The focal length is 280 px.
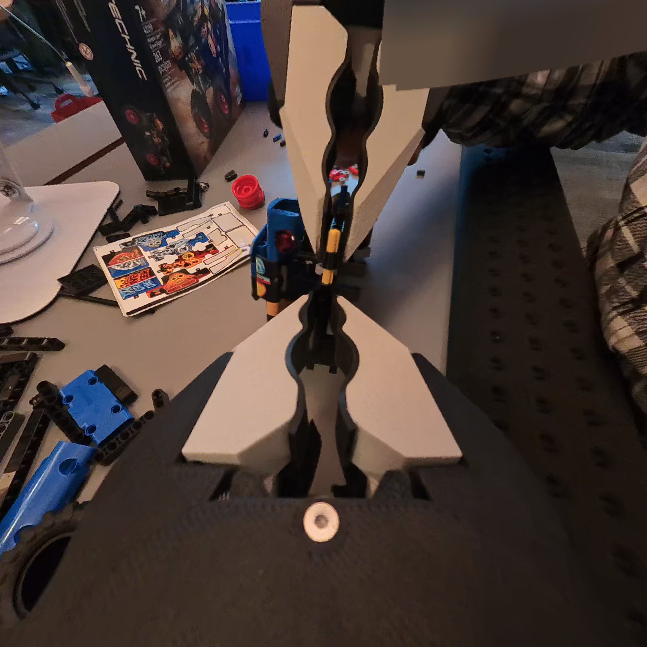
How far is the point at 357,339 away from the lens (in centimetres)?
9.9

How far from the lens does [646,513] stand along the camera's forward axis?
130 millimetres

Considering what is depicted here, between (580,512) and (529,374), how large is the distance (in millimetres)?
71

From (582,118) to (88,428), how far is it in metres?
0.479

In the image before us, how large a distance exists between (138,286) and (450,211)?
321mm

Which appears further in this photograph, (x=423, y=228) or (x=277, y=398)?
(x=423, y=228)

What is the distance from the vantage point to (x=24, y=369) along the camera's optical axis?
0.670 feet

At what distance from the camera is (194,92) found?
1.148ft

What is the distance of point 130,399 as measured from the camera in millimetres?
192

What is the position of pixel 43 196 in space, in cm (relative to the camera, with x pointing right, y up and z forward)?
(-34.1, 15.4, 34.8)

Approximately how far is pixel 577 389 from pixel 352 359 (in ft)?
0.524

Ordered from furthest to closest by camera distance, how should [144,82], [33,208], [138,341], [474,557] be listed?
[33,208]
[144,82]
[138,341]
[474,557]

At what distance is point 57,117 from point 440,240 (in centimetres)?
268.7

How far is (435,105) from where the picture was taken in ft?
0.396

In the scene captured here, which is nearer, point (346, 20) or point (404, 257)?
point (346, 20)

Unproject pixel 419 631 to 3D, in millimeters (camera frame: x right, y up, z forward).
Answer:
(13, -42, 38)

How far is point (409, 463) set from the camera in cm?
6.2

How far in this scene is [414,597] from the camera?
1.60 inches

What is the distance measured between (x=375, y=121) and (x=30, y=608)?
256mm

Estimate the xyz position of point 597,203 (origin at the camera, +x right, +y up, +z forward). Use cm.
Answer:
(142.6, 62.1, 147.7)

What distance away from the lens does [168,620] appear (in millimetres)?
39

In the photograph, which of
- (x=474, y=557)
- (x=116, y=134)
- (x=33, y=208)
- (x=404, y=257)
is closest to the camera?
(x=474, y=557)

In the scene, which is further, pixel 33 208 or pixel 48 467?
pixel 33 208
